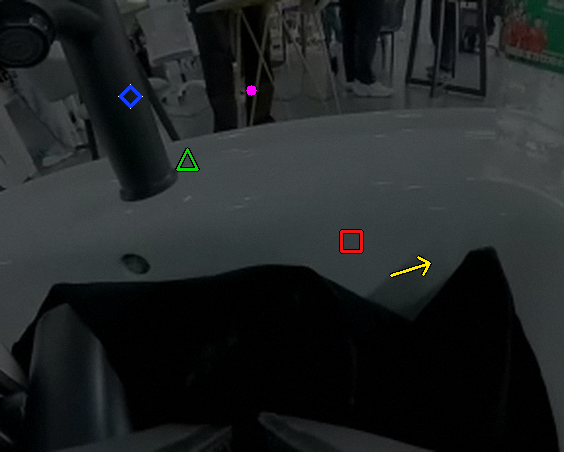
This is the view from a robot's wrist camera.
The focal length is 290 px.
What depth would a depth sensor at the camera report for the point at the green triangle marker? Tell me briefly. Around 0.223 m.
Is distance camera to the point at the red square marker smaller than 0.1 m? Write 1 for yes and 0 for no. 0
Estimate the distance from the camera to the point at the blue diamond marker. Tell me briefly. 0.160 m, roughly.
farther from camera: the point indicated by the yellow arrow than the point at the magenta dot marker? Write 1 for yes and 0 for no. 0
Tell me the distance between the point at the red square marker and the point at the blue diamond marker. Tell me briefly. They're about 0.157 m apart.
